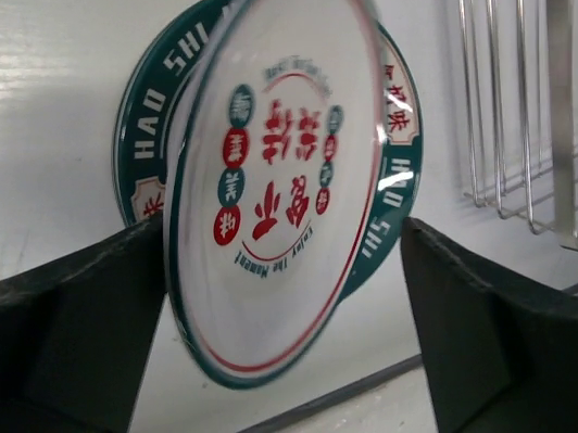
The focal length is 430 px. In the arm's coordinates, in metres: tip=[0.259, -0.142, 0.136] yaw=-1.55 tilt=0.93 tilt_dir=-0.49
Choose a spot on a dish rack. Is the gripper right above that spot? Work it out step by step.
Dish rack: at (556, 12)
Where the gripper would land: (180, 184)
Gap right in the picture ~ 0.198 m
Gap up in the picture ~ 0.105 m
Picture right, in the arm's axes = (cos(yaw), sin(yaw)) = (cos(-1.55), sin(-1.55)) = (0.021, -1.000)
Picture up, in the arm's axes = (-sin(yaw), cos(yaw)) = (1.000, 0.021)
Move = gap right * picture right + gap up * picture up = 0.198 * (0.021, -1.000) + 0.105 * (1.000, 0.021) = (0.109, -0.196) m
Goal = tip + move = (0.259, -0.142) + (0.109, -0.196) = (0.368, -0.338) m
Length of the move = sqrt(0.109**2 + (-0.196)**2) = 0.224 m
Lined up (within 0.02 m)? 0.224 >= 0.02, so no
